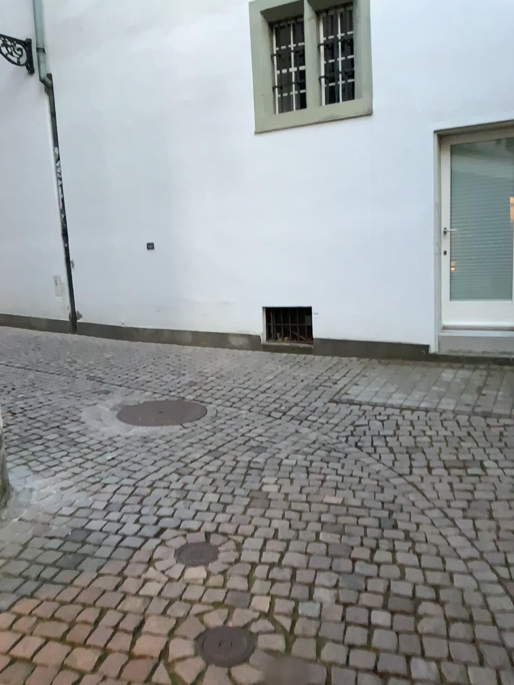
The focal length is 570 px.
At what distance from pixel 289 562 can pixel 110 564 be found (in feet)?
2.53

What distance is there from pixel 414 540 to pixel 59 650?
5.15 feet

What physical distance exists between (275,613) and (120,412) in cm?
280

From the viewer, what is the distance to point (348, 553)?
8.27ft

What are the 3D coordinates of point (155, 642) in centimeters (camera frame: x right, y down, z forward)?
(-35, 106, 197)

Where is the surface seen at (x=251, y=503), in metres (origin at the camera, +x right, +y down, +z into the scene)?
(-0.02, 0.89, 3.03)

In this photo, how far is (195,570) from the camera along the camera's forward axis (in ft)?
7.89

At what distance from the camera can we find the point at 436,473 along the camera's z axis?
3.33 metres

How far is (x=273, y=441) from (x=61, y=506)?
151 cm

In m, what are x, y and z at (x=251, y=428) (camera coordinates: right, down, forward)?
(-0.03, 0.70, 4.27)

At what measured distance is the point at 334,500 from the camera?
3.05 m

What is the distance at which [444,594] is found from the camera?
2.24 m

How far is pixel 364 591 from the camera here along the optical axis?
2.25 metres

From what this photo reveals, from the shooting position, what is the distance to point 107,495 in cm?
311

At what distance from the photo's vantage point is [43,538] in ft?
8.76

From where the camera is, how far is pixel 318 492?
3.15 m
